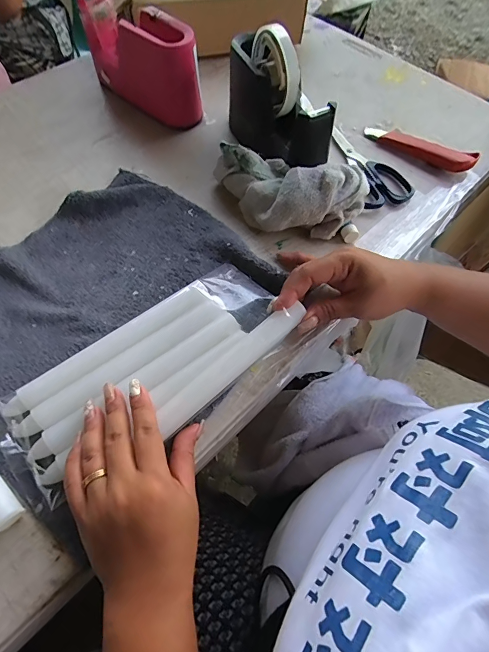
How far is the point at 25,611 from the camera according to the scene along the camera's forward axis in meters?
0.255

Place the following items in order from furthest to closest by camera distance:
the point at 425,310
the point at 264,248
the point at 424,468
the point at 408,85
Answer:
1. the point at 408,85
2. the point at 264,248
3. the point at 425,310
4. the point at 424,468

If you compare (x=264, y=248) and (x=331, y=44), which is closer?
(x=264, y=248)

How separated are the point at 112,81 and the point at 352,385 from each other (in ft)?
1.754

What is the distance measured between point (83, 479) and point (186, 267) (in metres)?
0.223

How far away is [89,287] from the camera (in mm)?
379

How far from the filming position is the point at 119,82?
51.2 cm

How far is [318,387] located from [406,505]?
0.252 metres

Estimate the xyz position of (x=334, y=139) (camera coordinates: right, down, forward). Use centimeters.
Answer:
(12.2, -25.3, 50.1)

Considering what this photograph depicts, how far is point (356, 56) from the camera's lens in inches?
24.17

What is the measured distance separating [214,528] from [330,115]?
0.475 meters

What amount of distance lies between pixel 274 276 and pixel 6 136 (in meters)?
0.420

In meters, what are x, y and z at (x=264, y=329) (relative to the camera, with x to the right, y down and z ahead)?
(0.017, 0.003, 0.314)

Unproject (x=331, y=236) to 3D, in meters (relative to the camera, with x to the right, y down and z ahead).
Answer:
(0.097, -0.100, 0.410)

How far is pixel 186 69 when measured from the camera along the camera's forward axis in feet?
1.508

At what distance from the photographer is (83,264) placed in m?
0.395

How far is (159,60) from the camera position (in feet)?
1.470

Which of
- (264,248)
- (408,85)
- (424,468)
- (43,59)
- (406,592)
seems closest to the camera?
(406,592)

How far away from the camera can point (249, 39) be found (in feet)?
1.407

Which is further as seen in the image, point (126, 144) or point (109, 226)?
point (126, 144)

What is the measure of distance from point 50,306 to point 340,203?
315 mm

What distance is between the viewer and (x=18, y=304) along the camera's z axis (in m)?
0.366
